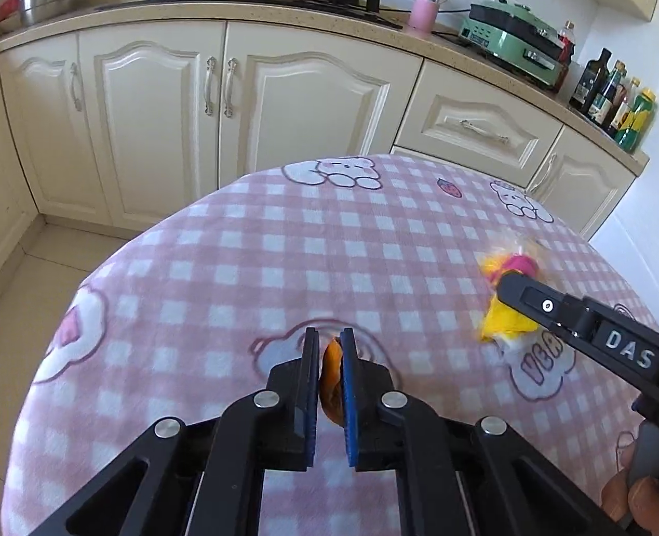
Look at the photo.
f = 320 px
| nearer item, the surface at (206, 2) vs the surface at (91, 405) | The surface at (91, 405) |
| the surface at (91, 197) distance to camera | 82.3 cm |
| camera range gap the surface at (569, 81) over the surface at (241, 330) | 59.4 cm |
